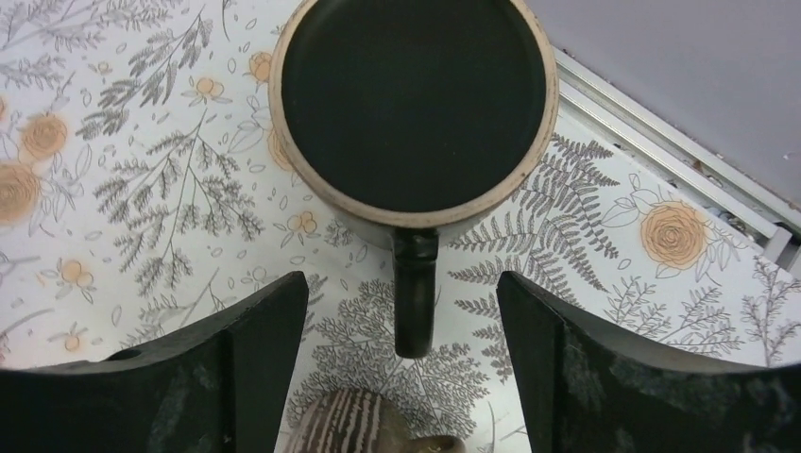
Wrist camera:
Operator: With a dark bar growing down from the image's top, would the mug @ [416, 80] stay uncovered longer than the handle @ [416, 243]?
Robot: no
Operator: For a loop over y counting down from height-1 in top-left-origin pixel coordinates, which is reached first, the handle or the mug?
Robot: the handle
